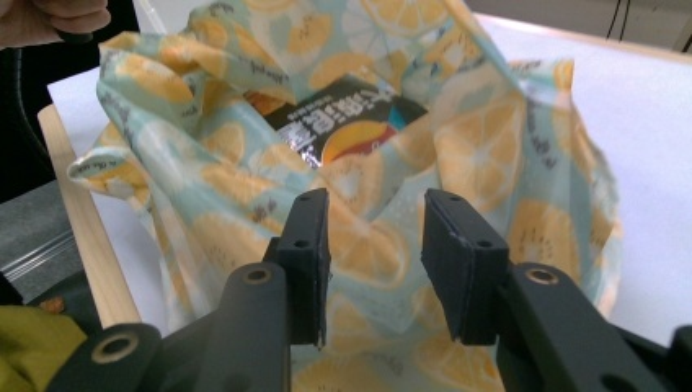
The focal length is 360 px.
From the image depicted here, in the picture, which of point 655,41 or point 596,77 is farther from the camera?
point 655,41

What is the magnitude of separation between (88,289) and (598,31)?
5.289 ft

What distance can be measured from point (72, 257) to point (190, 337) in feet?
4.828

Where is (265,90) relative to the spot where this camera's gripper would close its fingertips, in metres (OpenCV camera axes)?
(-0.061, -0.075, 0.119)

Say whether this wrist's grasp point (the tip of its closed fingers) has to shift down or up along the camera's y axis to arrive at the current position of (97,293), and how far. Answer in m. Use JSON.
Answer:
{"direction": "down", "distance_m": 0.067}

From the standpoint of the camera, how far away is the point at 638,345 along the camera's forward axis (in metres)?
0.061

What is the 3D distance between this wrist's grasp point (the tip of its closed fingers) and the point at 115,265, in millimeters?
257

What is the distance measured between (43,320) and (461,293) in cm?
40.2

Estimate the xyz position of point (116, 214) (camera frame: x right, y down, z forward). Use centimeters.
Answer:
(-19.5, 1.6, 30.0)

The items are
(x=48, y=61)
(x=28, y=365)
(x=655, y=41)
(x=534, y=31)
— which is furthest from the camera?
(x=655, y=41)

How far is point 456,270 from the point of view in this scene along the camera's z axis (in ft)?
0.254

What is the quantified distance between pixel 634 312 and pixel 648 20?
1.427 metres

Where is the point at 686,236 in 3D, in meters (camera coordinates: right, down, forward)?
(0.210, 0.025, 0.217)

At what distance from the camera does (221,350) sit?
0.050 m

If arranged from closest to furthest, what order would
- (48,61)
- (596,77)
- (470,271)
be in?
(470,271) < (596,77) < (48,61)

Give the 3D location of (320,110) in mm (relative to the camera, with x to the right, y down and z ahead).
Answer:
(-16, -56, 234)

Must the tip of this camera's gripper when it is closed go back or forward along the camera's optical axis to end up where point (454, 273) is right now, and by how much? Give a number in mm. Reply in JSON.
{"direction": "back", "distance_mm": 34}

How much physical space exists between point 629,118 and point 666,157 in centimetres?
5.2

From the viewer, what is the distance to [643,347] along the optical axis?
60 mm

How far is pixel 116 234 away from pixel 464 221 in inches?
11.62

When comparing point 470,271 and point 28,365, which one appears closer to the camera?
point 470,271

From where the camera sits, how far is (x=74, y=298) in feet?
1.197

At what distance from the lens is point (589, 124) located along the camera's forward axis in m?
0.300

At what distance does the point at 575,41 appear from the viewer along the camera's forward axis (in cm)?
40.6

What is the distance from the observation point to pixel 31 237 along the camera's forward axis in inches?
50.89

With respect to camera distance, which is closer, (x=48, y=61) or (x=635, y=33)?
(x=48, y=61)

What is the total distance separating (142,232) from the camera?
0.920 feet
